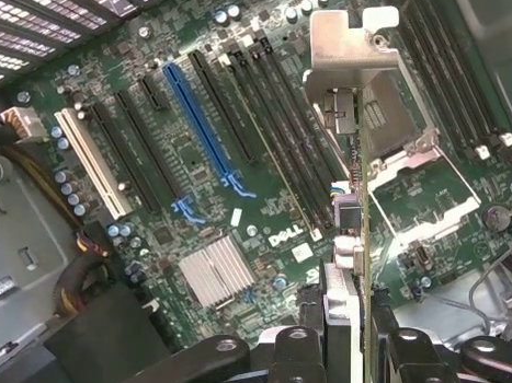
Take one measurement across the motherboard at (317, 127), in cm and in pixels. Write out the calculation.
Physical span ≈ 30.7 cm
Edge pixels: (110, 238), (473, 44)
Span in the image = √((473 - 110)² + (238 - 44)²) = 412 px
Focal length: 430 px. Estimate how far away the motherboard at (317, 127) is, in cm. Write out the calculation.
Depth = focal length · physical span / span in the image = 430 · 30.7 / 412 = 32.0 cm
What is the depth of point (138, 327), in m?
0.292
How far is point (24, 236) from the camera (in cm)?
27.1
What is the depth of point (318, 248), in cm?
33.1
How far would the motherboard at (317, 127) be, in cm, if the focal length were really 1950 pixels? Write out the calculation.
Depth = focal length · physical span / span in the image = 1950 · 30.7 / 412 = 145.3 cm
